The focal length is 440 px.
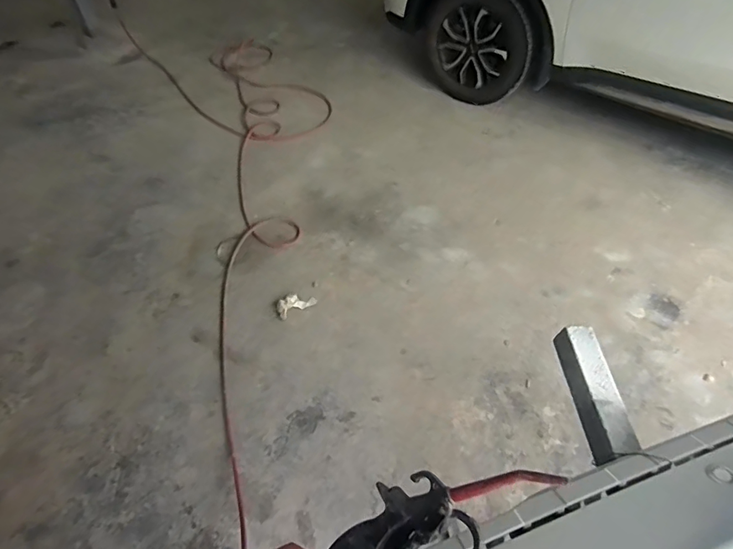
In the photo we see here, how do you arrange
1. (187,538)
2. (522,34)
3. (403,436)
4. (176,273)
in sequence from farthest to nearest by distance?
(522,34)
(176,273)
(403,436)
(187,538)

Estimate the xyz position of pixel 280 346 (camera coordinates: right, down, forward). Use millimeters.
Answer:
(-342, 287, 1741)

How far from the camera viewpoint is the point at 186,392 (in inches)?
62.62

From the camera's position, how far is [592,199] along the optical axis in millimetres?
2294

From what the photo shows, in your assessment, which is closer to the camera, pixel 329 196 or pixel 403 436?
pixel 403 436

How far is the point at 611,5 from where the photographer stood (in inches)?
82.76

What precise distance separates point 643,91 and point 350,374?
209.2cm

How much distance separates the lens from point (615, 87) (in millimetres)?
2340

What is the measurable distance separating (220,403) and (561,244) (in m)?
1.637

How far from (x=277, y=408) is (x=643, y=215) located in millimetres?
1996

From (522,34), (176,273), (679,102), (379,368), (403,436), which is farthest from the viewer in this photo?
(522,34)

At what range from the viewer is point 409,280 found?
6.374 feet

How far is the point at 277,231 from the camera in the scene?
217.8 cm

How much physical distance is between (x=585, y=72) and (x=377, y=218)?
1402mm

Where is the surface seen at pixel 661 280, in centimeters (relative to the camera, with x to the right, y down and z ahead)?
(126.0, 2.7, 187.0)

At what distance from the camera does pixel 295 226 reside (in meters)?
2.213

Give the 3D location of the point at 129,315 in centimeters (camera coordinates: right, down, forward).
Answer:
(-97.6, 17.0, 180.7)

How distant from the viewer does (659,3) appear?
1.979 meters

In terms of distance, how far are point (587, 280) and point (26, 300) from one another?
7.736 ft

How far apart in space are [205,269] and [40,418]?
81.7 cm

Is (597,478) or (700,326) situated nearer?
(597,478)

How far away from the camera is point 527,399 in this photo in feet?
5.272

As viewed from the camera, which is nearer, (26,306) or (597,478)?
(597,478)
